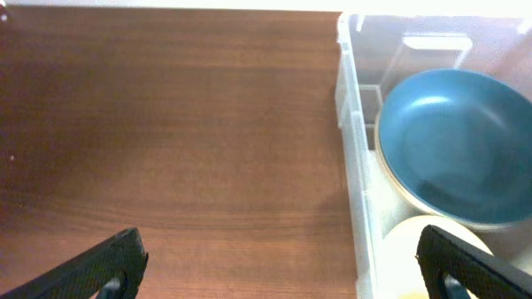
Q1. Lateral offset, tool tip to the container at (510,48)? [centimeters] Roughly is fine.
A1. right by 30cm

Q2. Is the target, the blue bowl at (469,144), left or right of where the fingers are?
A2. right

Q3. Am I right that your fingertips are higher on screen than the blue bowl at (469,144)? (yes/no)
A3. no

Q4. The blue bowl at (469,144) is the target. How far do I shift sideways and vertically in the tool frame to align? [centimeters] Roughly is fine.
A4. right by 25cm; down by 10cm

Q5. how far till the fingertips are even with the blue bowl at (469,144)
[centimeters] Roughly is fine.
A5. 27cm

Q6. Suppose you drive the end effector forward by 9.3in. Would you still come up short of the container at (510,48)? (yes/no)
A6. yes

